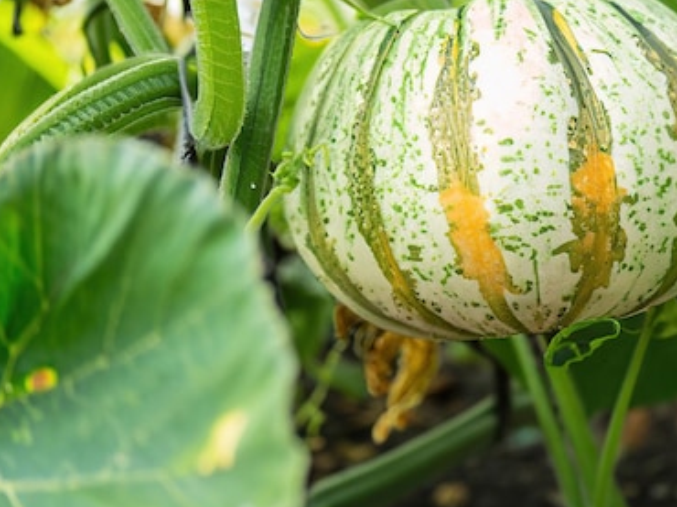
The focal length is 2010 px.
Am I right that the plant stalk located at (405,465) is closer to the camera than the withered leaf located at (390,368), or not?
A) Yes
B) No
B
What distance is there between the withered leaf located at (390,368) and the plant stalk located at (405,465)?
A) 40.4cm
B) 19.5cm
B
Range to the green and white pumpkin located at (520,161)?
A) 140.4cm
B) 39.9cm
C) 74.9cm
C
Between the surface at (66,398) and the surface at (447,94), which is at greater depth?
A) the surface at (447,94)
B) the surface at (66,398)
A
The surface at (612,295) is less than 40cm from camera, true?
A) No
B) Yes
A
